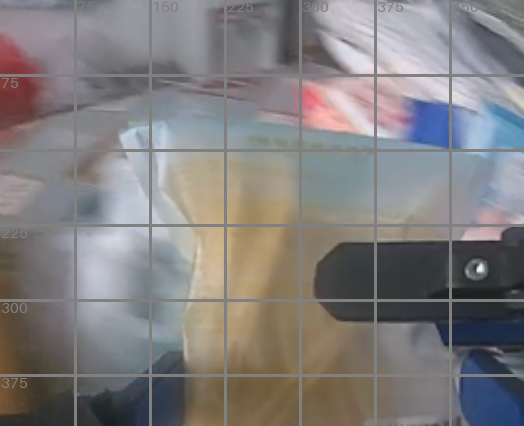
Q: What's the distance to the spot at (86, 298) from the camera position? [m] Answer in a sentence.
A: From the lens, the spot at (86, 298) is about 0.30 m away.
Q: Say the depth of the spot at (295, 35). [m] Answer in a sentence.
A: The estimated depth of the spot at (295, 35) from the camera is 1.87 m.
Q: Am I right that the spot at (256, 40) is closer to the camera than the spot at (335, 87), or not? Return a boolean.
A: False
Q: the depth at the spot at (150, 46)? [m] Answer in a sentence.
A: In camera coordinates, the spot at (150, 46) has a depth of 1.92 m.
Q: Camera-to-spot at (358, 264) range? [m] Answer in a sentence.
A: The spot at (358, 264) sits 0.13 m from the camera.
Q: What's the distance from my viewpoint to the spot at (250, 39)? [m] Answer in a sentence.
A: From the viewpoint of this photo, the spot at (250, 39) is 1.79 m away.
